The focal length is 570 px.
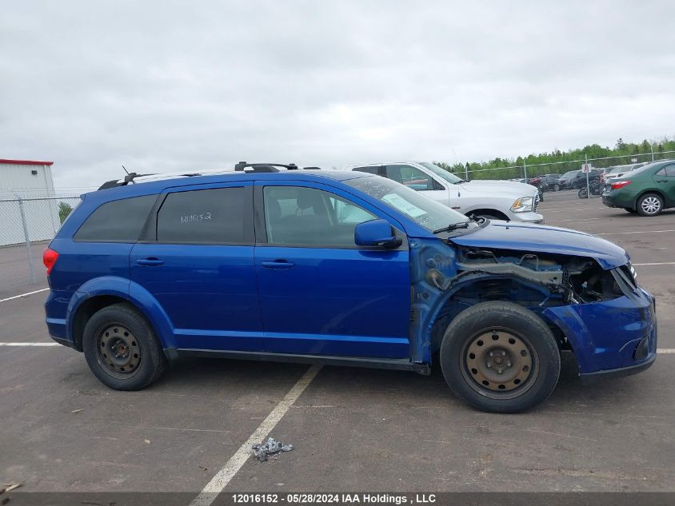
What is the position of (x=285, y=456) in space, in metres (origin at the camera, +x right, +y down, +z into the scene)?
(-0.33, 1.31, 3.64)

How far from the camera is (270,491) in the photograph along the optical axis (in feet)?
10.7

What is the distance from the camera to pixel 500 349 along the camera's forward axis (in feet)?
13.1

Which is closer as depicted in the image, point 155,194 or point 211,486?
point 211,486

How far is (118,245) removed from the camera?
4939 mm

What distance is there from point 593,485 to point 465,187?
8.10 metres

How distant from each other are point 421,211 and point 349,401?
1.63m

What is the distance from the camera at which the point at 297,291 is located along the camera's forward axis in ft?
14.2

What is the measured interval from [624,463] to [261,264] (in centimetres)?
276

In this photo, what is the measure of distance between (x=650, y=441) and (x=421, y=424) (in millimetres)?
1428

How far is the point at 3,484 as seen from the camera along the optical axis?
356 centimetres

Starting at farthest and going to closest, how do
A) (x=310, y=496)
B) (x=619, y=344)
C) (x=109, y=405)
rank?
(x=109, y=405), (x=619, y=344), (x=310, y=496)

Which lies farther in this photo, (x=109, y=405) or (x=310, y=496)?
(x=109, y=405)

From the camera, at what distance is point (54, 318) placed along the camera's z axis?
16.9ft

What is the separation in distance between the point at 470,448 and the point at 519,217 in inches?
265

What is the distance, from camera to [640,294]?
406 cm

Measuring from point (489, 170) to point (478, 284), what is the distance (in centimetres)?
2863

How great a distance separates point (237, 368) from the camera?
5.42 meters

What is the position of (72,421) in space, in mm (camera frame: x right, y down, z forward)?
(-2087, 1328, 4462)

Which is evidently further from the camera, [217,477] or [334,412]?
[334,412]

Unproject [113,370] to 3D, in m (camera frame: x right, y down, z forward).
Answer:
(-1.98, 1.04, 5.03)

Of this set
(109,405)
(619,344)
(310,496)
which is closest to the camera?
(310,496)

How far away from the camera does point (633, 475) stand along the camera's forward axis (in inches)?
125
